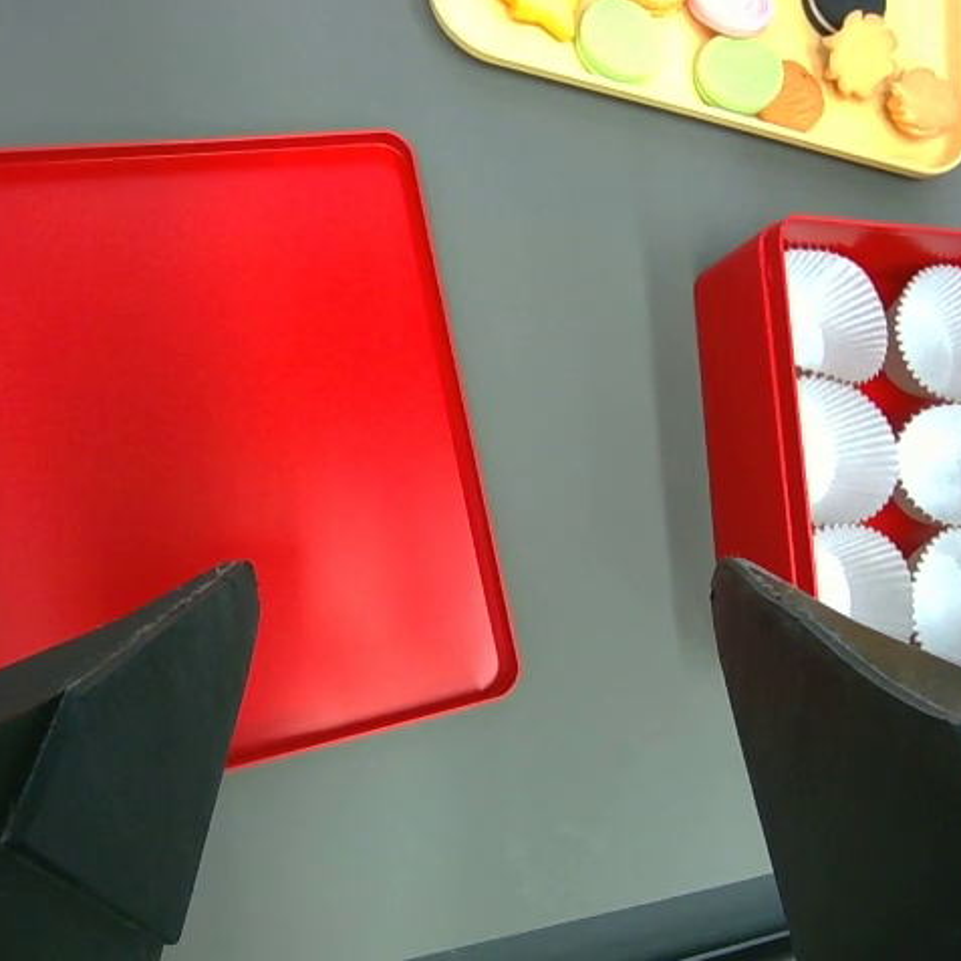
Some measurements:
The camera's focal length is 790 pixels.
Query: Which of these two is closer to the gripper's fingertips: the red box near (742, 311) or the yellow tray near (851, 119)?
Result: the red box
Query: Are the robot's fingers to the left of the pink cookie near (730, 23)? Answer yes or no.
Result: yes
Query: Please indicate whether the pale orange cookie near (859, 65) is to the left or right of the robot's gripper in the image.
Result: right
